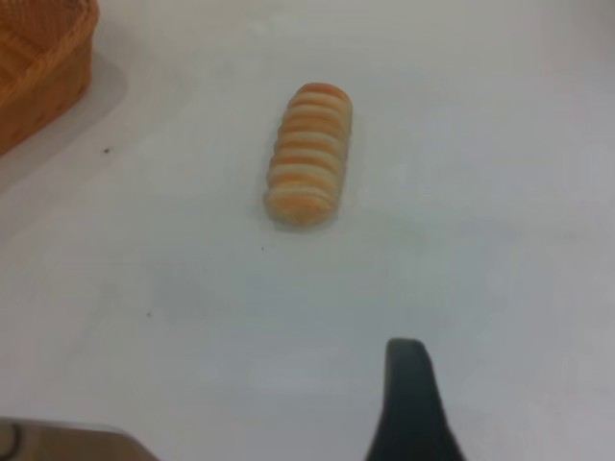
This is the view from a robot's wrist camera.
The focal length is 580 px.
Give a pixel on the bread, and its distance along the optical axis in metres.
<309, 154>, 0.49 meters
